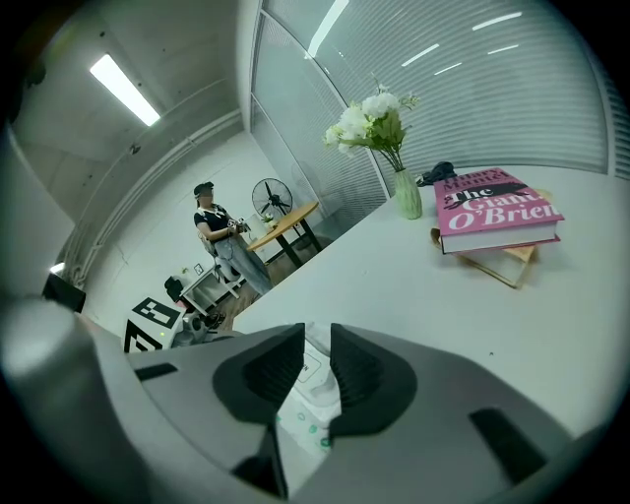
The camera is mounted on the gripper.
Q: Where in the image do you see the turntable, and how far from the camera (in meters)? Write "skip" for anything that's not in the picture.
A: skip
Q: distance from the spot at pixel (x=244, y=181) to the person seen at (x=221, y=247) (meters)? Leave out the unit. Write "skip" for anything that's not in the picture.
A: 1.79
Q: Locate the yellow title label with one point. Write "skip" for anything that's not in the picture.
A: skip
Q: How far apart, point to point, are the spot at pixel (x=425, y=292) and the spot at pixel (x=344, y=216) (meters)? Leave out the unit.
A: 1.55
